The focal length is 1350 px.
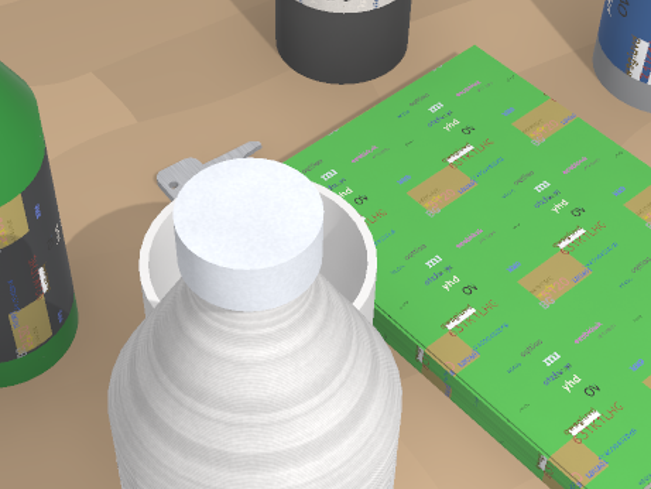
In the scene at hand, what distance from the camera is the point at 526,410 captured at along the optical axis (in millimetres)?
467

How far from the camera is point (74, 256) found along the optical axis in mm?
528

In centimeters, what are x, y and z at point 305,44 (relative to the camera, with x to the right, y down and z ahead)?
(-0.9, -8.6, 58.5)

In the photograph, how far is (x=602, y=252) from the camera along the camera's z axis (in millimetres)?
515

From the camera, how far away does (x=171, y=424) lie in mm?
290

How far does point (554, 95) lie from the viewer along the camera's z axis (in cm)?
59.3

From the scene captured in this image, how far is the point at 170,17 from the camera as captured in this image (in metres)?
0.62

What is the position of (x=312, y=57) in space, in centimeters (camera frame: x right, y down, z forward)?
(-0.6, -8.1, 58.8)

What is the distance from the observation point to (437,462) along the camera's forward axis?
18.52 inches

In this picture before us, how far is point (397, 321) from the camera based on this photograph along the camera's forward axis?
0.49 meters

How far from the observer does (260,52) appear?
609 millimetres
